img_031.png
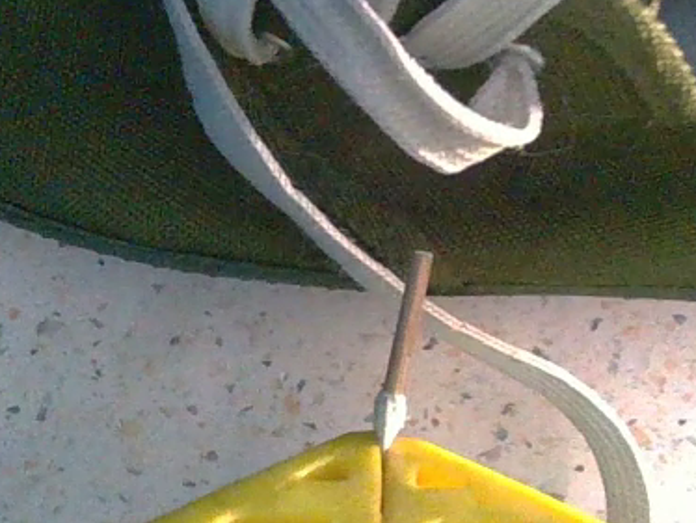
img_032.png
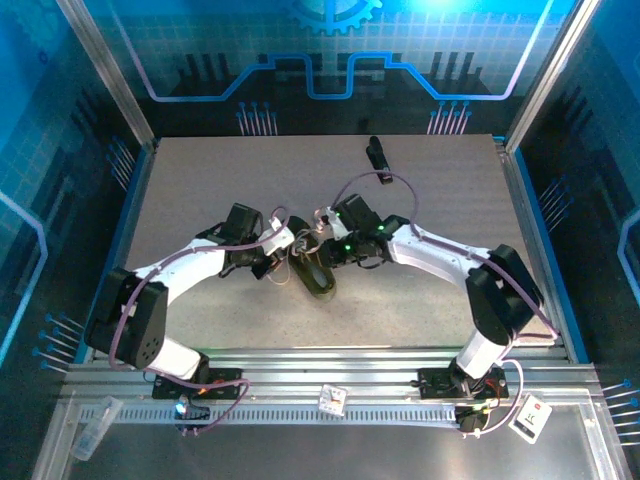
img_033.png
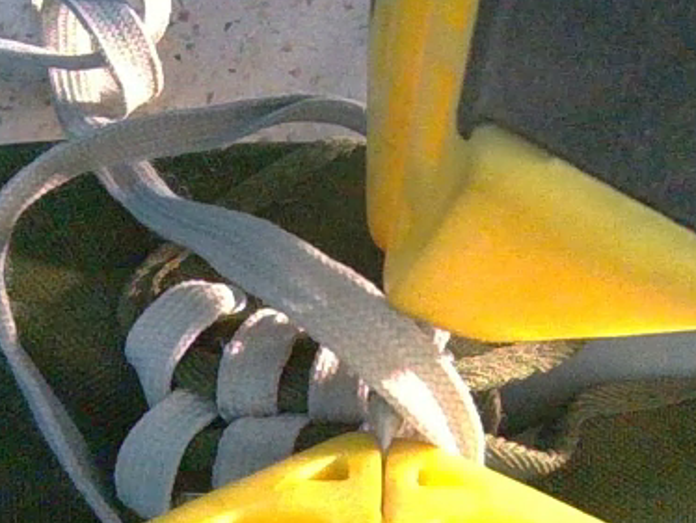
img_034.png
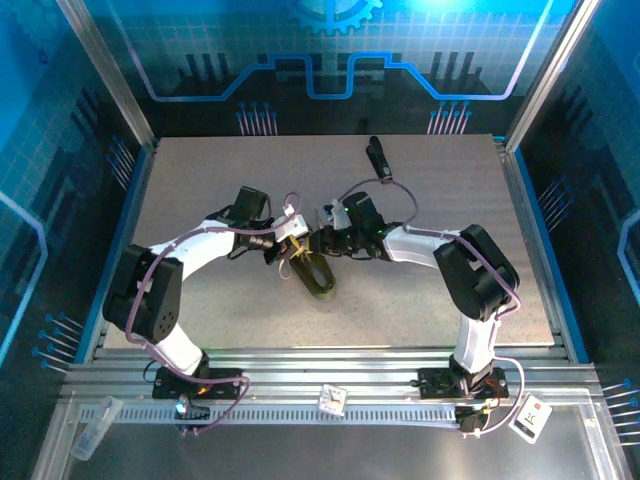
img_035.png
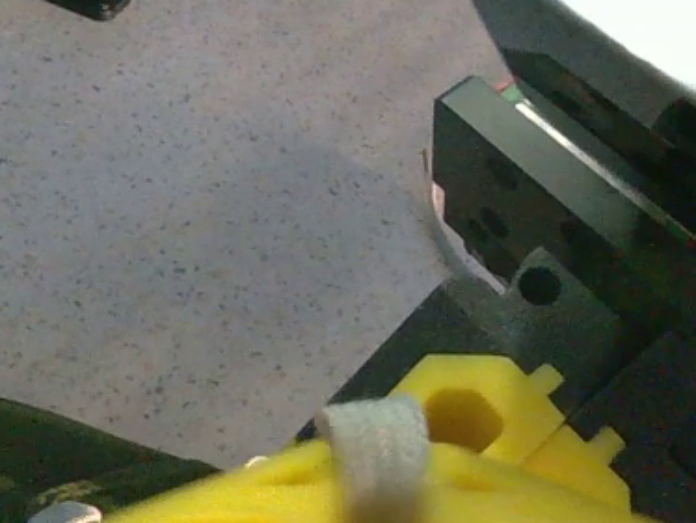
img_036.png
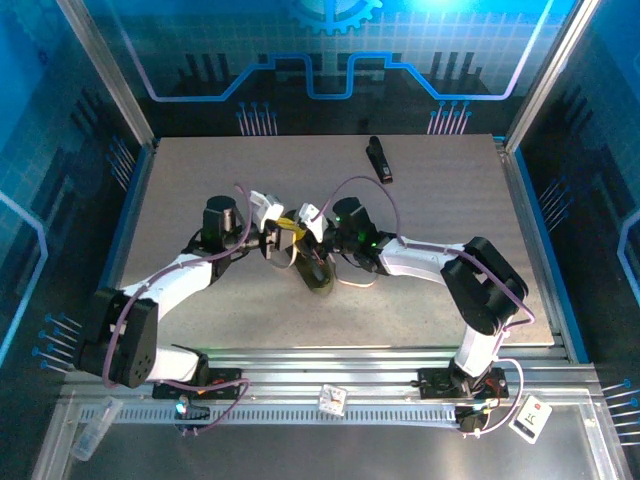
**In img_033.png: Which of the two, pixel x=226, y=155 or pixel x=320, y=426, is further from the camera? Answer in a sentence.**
Pixel x=226, y=155 is more distant.

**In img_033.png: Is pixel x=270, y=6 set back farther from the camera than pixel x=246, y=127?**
Yes.

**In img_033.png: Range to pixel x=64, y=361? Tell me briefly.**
Somewhere near 118 millimetres.

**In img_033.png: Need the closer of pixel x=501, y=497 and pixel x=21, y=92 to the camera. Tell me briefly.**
Pixel x=501, y=497, by the look of it.

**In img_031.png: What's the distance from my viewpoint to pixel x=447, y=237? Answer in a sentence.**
Pixel x=447, y=237 sits about 113 millimetres away.

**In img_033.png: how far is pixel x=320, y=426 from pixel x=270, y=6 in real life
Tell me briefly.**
Looks like 127 millimetres.

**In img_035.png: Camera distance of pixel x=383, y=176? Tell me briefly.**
Around 401 millimetres.

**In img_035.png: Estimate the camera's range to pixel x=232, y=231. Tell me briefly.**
343 millimetres.

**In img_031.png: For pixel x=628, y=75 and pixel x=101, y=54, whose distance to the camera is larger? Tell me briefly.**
Farther: pixel x=101, y=54

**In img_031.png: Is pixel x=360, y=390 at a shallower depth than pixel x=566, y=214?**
No.

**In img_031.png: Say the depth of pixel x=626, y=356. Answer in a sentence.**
It's roughly 144 millimetres from the lens.

